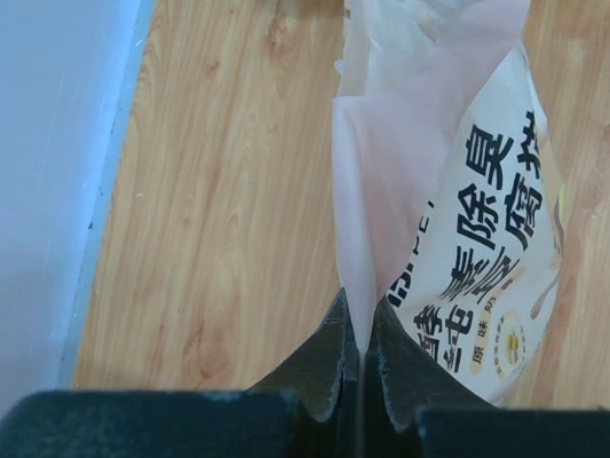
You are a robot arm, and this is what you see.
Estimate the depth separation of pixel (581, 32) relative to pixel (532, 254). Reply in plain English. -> Along the optical axis, pixel (581, 32) is offset behind pixel (532, 254) by 13.9 cm.
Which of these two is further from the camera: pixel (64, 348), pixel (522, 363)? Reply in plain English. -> As for pixel (64, 348) and pixel (522, 363), the farther away is pixel (64, 348).
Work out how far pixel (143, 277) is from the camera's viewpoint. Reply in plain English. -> The z-distance from the camera to pixel (143, 277) is 50.5 cm.
